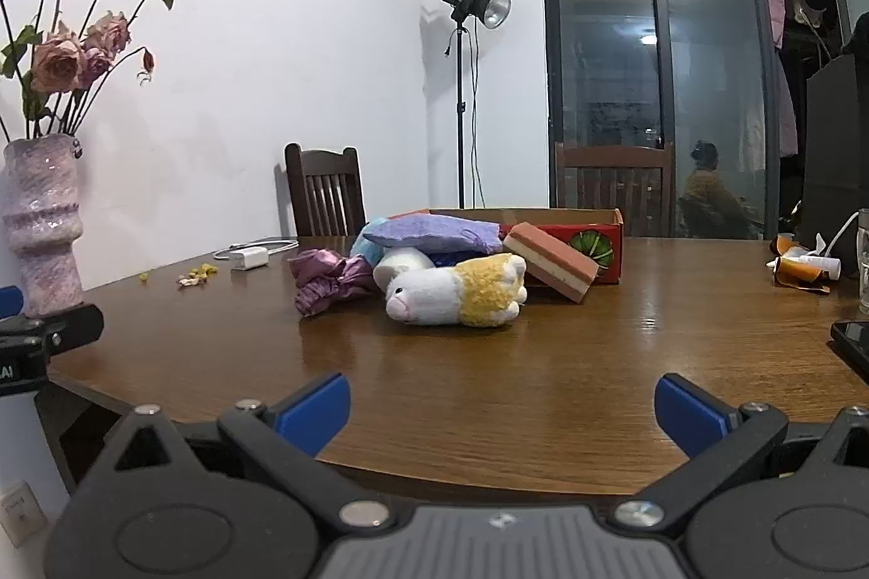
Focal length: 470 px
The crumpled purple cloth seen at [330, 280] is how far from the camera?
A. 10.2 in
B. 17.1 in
B

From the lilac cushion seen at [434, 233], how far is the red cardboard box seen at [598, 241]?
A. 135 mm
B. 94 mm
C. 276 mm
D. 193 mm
D

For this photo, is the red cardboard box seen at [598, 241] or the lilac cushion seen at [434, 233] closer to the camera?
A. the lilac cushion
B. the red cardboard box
A

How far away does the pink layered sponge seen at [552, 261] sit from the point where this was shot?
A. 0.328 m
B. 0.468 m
B

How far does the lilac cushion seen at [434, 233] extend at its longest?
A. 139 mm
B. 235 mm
A

